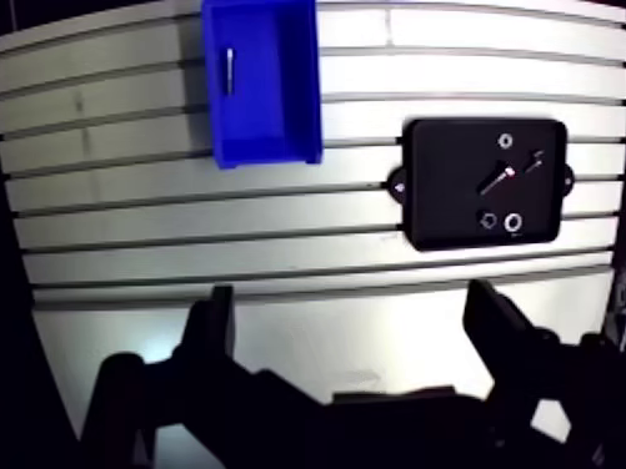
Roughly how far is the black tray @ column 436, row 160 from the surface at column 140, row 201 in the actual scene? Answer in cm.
34.0

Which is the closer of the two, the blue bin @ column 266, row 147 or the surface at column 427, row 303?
blue bin @ column 266, row 147

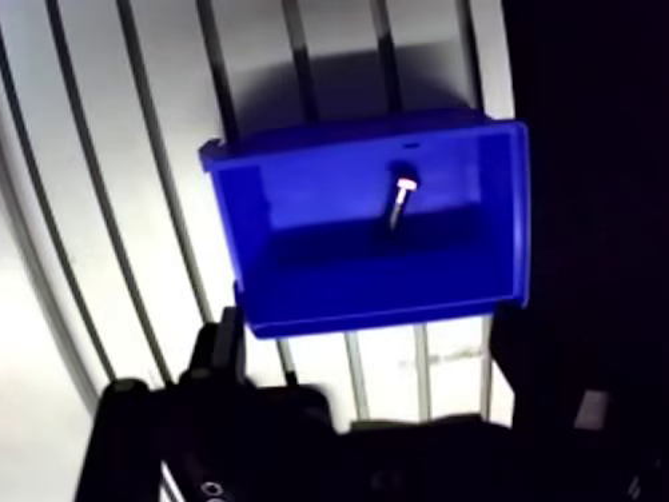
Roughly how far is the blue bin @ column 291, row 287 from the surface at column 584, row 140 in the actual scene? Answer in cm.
114.6

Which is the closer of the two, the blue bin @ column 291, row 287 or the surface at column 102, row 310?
blue bin @ column 291, row 287

